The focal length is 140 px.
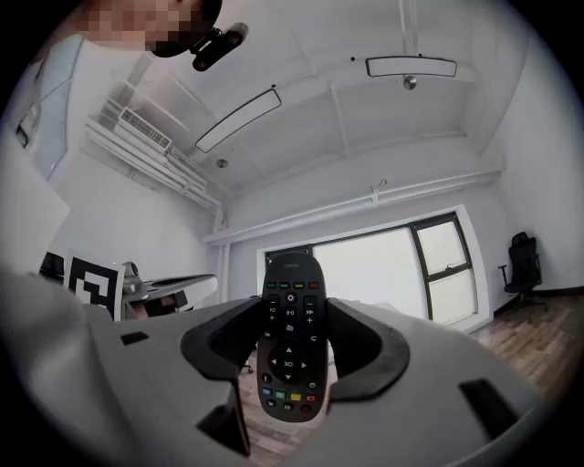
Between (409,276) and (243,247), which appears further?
(243,247)

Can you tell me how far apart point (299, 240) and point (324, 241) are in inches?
17.39

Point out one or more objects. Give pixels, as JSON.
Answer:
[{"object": "black remote control", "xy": [290, 337]}]

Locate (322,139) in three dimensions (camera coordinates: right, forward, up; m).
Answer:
(0.480, 2.011, 1.558)

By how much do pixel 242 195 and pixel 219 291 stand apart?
6.776 ft

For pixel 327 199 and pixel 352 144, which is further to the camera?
pixel 352 144

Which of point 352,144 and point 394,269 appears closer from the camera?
point 394,269

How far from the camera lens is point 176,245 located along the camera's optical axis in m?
2.033

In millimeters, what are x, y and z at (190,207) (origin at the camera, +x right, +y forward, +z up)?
(-2112, 2407, 514)

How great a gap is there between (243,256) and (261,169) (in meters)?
1.760

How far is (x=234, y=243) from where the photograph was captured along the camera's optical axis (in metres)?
2.767

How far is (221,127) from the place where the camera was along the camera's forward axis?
127.5cm

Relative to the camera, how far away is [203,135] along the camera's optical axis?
4.344 ft

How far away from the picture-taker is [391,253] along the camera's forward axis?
1839 millimetres

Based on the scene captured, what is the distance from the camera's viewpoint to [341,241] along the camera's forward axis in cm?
219.6

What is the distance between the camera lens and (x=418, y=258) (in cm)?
159.8

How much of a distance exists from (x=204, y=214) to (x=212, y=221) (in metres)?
0.225

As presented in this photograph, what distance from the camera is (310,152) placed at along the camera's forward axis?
2.255 meters
